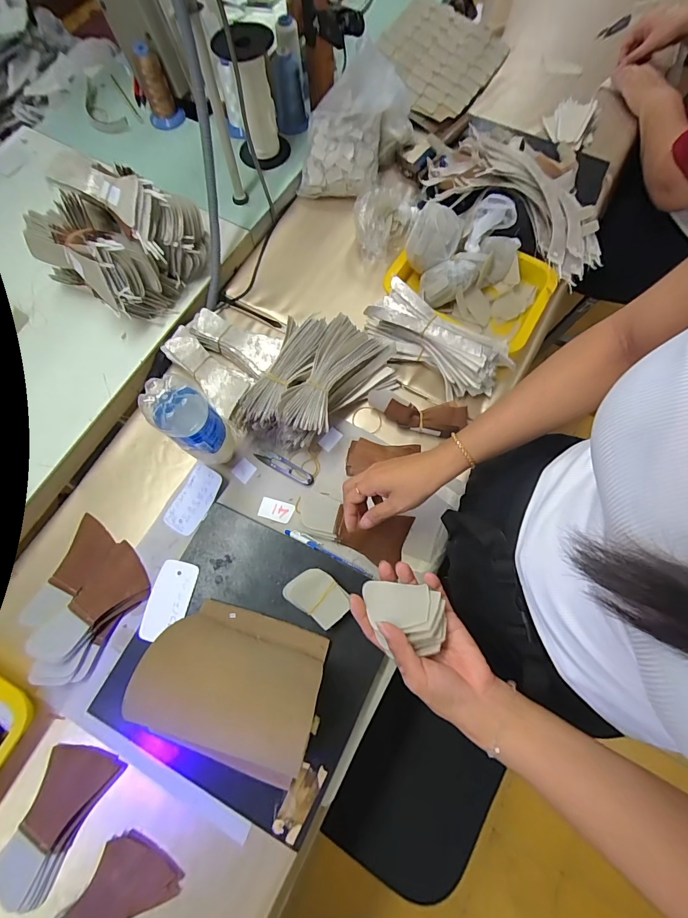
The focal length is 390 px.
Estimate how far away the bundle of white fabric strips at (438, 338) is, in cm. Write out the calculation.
Edge pixels: (367, 307), (491, 394)
True size: about 24.4 cm
Size in pixels = sqrt((491 - 367)^2 + (394 - 307)^2) = 151 px
Distance = focal length * true size / size in pixels = 390 * 24.4 / 151 = 63.0 cm
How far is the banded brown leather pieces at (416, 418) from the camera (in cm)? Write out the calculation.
Edge pixels: (368, 402), (467, 423)
True size: about 15.8 cm
Size in pixels = sqrt((467 - 368)^2 + (423 - 402)^2) = 101 px
Distance = focal length * true size / size in pixels = 390 * 15.8 / 101 = 61.0 cm
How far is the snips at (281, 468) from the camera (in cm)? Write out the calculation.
Edge pixels: (258, 451), (312, 484)
True size: about 9.7 cm
Size in pixels = sqrt((312 - 258)^2 + (484 - 451)^2) = 63 px
Distance = focal length * true size / size in pixels = 390 * 9.7 / 63 = 60.0 cm
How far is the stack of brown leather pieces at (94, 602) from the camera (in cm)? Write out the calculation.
Edge pixels: (123, 541), (42, 687)
True size: about 22.9 cm
Size in pixels = sqrt((123 - 42)^2 + (687 - 541)^2) = 167 px
Distance = focal length * true size / size in pixels = 390 * 22.9 / 167 = 53.5 cm
